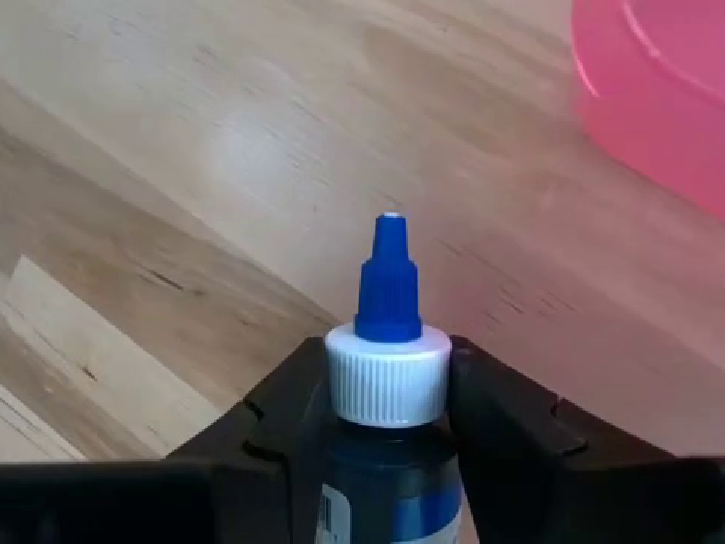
Find the real distance, not the image one, between the surface at 26,321 and the surface at 139,434. Reply in plain English. The distance from the surface at 26,321 to the surface at 139,434 is 5.4 centimetres.
I'd like the distance from the camera to the surface at 259,222. Reply in plain English. The depth of the surface at 259,222 is 13.6 centimetres.
Is the surface at 38,306 more distant from the camera than 7 centimetres? (yes/no) yes
How far is the surface at 539,479 from me, looking through this camera? Reply in plain English. From the viewpoint of this photo, the surface at 539,479 is 6.3 centimetres away.
Measure the surface at 539,479 to the surface at 473,497, straight line. Reply in plain English. Straight-line distance, the surface at 539,479 to the surface at 473,497: 2.6 centimetres.
